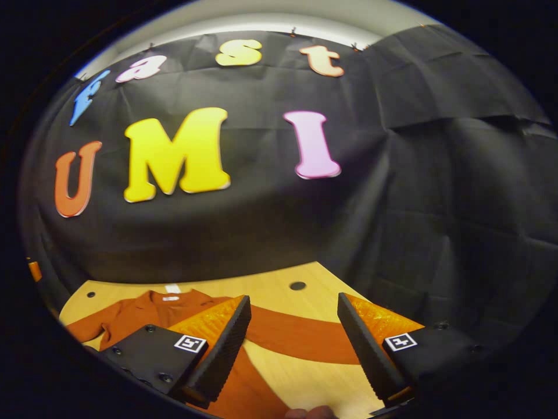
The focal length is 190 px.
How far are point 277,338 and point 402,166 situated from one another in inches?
34.23

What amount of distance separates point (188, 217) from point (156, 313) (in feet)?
1.34

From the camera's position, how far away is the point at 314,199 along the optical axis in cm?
73.4

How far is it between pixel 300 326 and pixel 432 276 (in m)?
0.59

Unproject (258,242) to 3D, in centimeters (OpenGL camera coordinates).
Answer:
(-8.0, -14.5, -70.6)

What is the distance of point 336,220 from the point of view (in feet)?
2.58

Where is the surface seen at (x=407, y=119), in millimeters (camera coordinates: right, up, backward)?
(563, 472, -604)

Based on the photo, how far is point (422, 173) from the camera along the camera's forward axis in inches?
23.35

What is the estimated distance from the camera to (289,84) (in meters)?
0.67

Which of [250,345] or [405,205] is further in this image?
[405,205]

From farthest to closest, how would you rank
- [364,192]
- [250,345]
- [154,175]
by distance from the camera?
[364,192] → [154,175] → [250,345]

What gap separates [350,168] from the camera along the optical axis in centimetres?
74.5

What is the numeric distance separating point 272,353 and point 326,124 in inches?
36.12

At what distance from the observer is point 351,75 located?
0.69m

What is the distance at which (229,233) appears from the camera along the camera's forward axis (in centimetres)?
66.4

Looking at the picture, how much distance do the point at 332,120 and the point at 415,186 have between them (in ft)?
1.59

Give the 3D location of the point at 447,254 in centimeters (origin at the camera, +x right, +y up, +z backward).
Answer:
(64.9, -19.4, -49.0)

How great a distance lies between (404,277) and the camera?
2.193 feet

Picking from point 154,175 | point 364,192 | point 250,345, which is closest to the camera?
point 250,345

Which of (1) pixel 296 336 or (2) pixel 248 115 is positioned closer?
(1) pixel 296 336

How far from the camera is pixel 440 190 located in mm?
524

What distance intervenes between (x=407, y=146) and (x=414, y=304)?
32.38 inches
